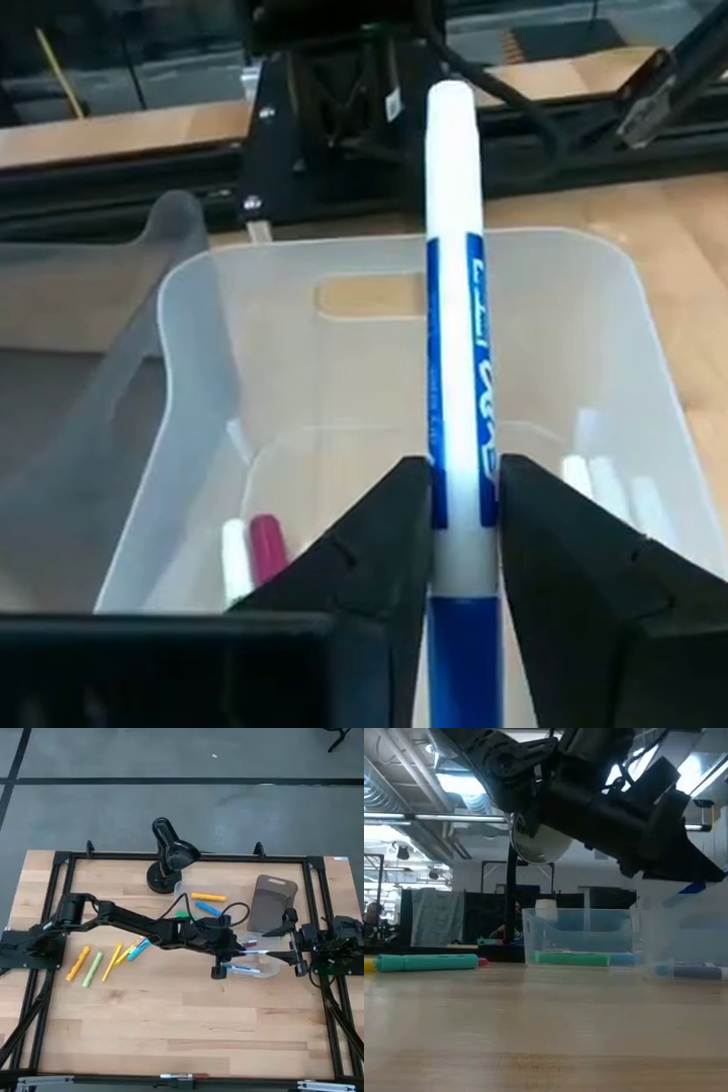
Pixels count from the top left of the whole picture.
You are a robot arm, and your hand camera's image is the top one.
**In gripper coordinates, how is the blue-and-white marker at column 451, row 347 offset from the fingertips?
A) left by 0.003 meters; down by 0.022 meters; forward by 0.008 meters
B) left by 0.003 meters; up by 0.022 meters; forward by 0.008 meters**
B

